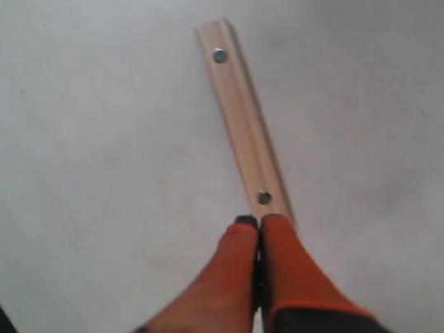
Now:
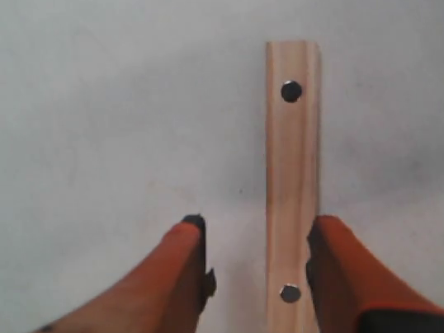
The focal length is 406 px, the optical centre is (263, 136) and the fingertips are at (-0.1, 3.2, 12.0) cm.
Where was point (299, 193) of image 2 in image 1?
[249, 129]
